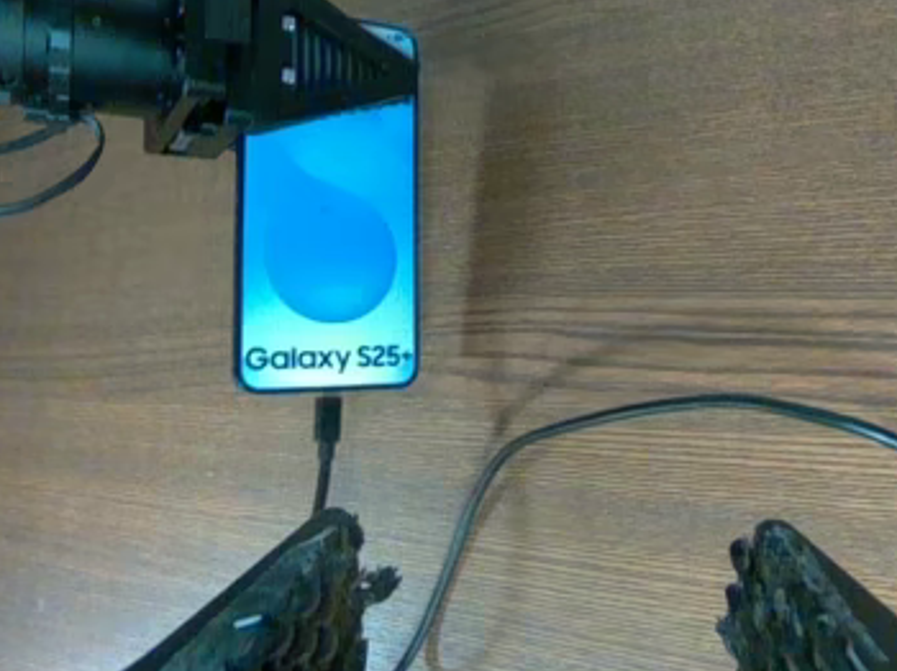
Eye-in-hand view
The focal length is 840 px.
Estimate the distance between the fingertips and the phone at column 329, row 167. 27.2 centimeters.
